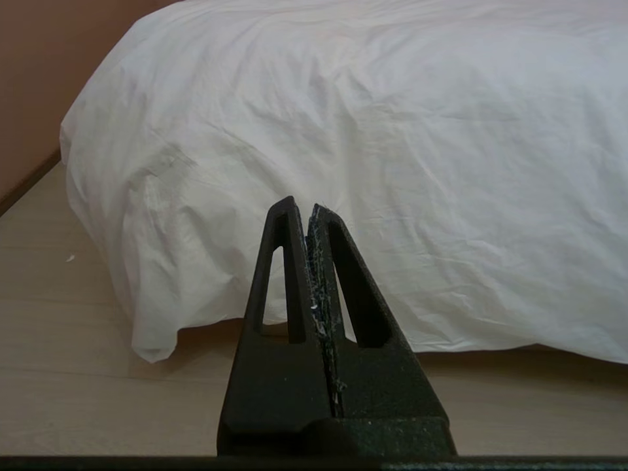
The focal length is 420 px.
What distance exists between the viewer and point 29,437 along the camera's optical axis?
707 mm

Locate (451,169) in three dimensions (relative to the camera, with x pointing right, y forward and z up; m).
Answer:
(0.178, 0.571, 0.087)

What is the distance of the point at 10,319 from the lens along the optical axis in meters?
0.916

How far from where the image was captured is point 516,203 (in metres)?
0.577

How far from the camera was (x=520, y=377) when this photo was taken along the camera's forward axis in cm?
85.7

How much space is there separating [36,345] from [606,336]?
106.5 centimetres

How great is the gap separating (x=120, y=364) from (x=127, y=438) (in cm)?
16.9

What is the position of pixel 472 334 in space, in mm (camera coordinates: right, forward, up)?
(246, 680, -155)

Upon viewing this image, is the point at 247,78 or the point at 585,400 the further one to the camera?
the point at 585,400

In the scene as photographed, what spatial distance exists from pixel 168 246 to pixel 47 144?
125.6cm

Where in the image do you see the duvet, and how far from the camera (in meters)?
(411, 163), 0.569 meters

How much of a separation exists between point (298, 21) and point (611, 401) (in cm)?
88.3

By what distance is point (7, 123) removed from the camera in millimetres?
1266

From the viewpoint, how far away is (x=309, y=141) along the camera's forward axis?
55.0 cm

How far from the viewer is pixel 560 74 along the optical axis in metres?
0.566

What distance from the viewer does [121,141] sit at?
0.589 m

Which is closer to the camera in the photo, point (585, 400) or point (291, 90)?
point (291, 90)

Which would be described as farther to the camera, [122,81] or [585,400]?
[585,400]
